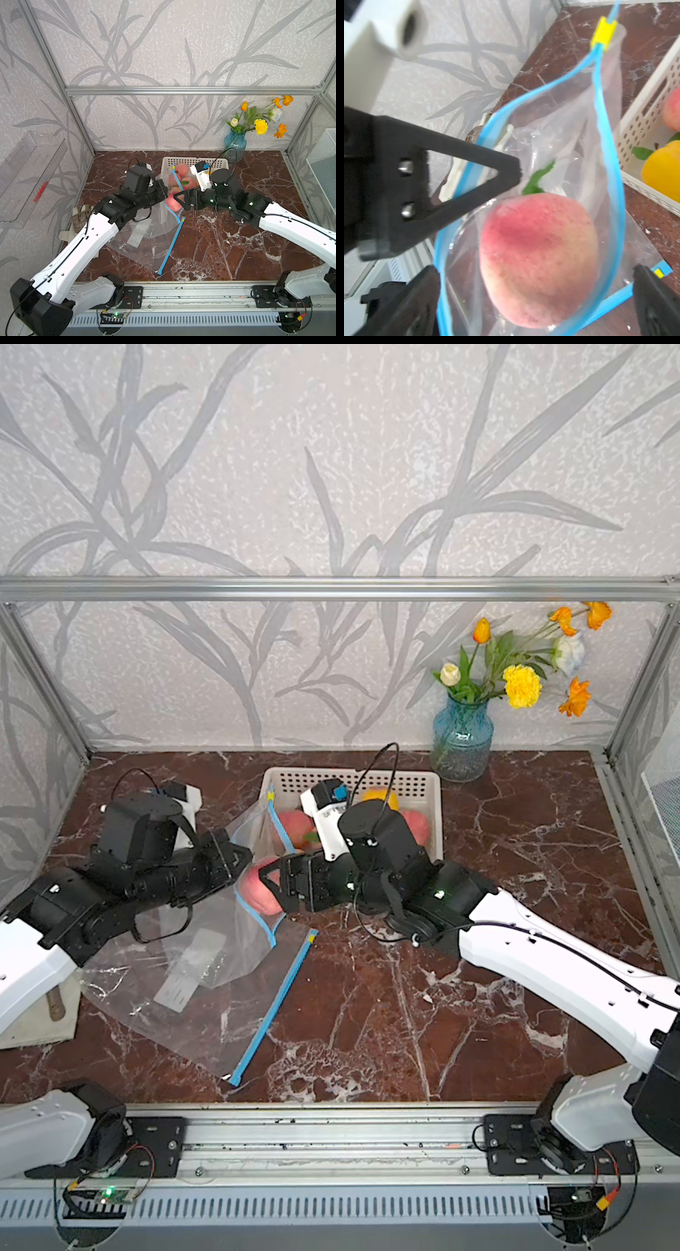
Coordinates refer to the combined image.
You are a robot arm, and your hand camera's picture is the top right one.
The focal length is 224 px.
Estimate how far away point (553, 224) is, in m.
0.125
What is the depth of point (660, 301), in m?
0.073
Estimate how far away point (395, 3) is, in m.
0.120
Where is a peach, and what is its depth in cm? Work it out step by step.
Position in the image: (538, 256)
Edge pixels: (480, 267), (599, 254)
Size in pixels = sqrt((599 - 480)^2 + (267 - 254)^2) = 120 px
True size: about 6.8 cm
Distance from the camera = focal length * true size / size in pixels = 224 * 6.8 / 120 = 12.7 cm
